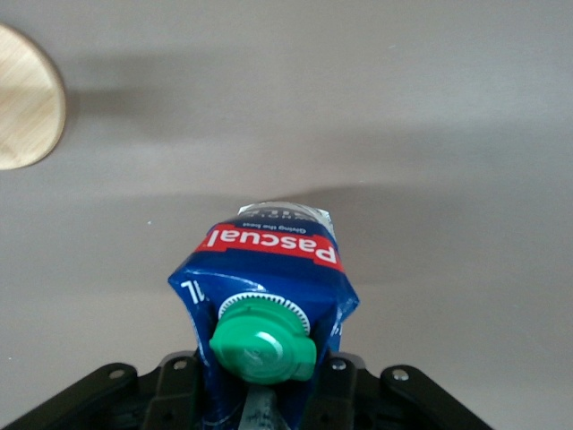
Query: Tell me the distance from the viewpoint to the point at (202,266).
Result: 12 cm
Query: Tell me the distance from the viewpoint to the point at (19,139).
Result: 31 cm
Query: Tell me the distance from the viewpoint to the point at (54,285).
Result: 36 cm
Query: Tell me the distance from the viewpoint to the point at (12,244).
Result: 35 cm
